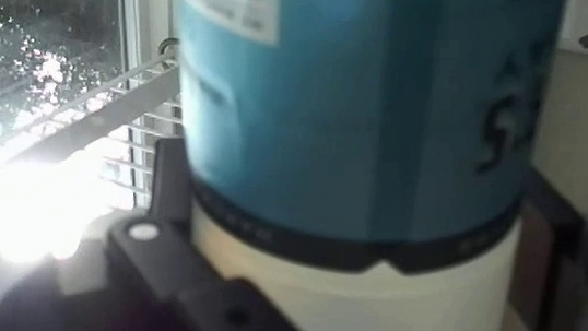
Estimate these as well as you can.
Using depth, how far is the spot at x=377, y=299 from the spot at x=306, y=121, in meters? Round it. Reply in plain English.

About 0.03 m apart.

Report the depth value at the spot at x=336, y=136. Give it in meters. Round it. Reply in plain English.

Roughly 0.10 m.

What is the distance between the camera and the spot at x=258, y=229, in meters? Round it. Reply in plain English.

It's 0.12 m away.

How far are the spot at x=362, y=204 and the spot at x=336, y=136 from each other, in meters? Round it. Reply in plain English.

It comes to 0.01 m.

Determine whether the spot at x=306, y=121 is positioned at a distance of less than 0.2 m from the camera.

Yep.

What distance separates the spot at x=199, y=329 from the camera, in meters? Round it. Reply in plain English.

About 0.10 m.

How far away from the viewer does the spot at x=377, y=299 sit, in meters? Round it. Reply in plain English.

About 0.12 m from the camera.

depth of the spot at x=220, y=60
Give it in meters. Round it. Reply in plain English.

Roughly 0.11 m.

